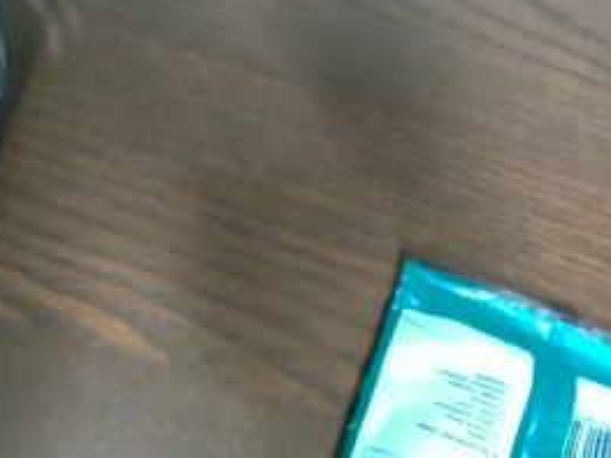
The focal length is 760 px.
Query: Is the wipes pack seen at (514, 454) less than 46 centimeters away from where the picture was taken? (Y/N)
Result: Y.
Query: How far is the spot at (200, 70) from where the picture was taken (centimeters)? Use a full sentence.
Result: Along the camera's viewing axis, the spot at (200, 70) is 35.2 centimeters out.
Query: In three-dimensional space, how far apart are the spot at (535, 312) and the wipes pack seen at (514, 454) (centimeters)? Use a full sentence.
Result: Measured point to point, the spot at (535, 312) and the wipes pack seen at (514, 454) are 6.2 centimeters apart.
